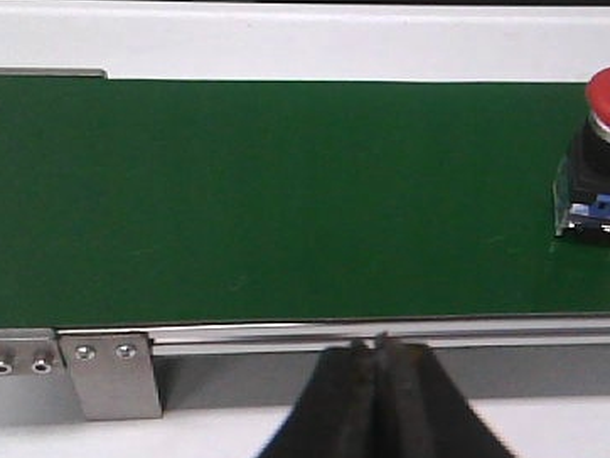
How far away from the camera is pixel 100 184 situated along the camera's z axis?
0.379 meters

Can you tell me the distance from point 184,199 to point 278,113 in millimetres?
71

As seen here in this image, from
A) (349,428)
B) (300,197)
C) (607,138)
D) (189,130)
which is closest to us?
(349,428)

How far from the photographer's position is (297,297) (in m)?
0.341

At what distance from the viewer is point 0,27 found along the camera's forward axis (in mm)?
555

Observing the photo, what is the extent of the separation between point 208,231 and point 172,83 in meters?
0.100

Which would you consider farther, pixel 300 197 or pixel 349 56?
pixel 349 56

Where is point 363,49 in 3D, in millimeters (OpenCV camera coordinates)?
(39, -121, 552)

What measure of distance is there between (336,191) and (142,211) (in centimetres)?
8.6

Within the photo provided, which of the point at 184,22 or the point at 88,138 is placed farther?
the point at 184,22

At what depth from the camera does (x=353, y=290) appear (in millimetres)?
343

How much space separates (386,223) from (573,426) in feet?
0.430

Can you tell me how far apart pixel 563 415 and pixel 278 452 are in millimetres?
330

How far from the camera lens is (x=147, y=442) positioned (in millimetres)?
375

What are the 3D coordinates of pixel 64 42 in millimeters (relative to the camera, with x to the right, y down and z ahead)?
(-154, -120, 548)

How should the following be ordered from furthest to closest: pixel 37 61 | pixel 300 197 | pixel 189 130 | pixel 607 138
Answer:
pixel 37 61 > pixel 189 130 > pixel 300 197 > pixel 607 138

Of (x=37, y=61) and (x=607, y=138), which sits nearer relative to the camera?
(x=607, y=138)

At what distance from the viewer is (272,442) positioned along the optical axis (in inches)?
3.51

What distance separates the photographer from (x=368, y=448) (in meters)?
0.098

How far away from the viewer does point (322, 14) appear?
1.891ft

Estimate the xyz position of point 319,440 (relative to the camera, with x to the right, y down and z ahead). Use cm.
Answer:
(0.2, 2.2, 8.8)

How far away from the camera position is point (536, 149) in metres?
0.397

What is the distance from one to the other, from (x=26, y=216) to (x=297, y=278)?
12.0 centimetres
